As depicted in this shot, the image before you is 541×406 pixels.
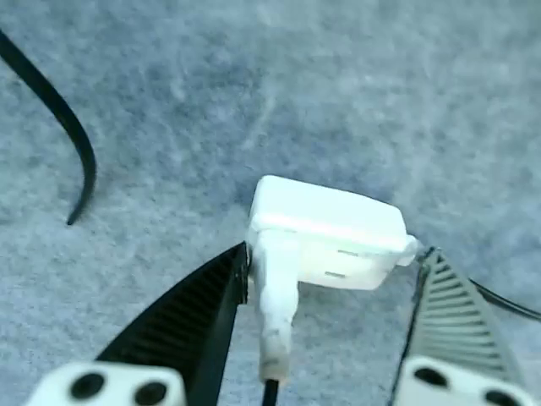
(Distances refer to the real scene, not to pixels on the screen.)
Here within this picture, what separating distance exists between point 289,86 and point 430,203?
0.204 ft

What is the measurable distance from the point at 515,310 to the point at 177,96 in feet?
0.50

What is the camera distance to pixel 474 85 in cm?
10.6

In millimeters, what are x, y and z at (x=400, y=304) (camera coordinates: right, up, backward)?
(54, -42, -159)

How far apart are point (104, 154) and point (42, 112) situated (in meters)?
0.02

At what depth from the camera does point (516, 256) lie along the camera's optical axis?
5.45 inches

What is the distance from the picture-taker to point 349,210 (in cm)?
12.7

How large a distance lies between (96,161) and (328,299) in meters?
0.10

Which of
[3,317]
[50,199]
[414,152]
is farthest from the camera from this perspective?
[3,317]

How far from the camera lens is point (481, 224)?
0.13m

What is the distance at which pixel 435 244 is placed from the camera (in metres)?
0.14

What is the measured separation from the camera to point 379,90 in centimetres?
11.0

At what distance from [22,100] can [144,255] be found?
7.1 centimetres

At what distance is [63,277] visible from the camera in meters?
0.17

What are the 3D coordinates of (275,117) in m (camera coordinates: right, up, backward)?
(0.001, 0.026, -0.118)

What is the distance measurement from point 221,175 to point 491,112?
85mm

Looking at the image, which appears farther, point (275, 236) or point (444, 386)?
point (275, 236)

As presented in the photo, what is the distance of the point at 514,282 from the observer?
5.74 inches

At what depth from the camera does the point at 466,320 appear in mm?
90

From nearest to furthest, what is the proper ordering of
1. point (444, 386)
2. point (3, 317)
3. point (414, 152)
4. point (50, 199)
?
point (444, 386) → point (414, 152) → point (50, 199) → point (3, 317)

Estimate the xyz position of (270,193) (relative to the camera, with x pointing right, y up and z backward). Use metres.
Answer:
(0.000, 0.003, -0.129)

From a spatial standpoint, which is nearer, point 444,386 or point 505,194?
point 444,386

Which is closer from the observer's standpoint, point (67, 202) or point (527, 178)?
point (527, 178)
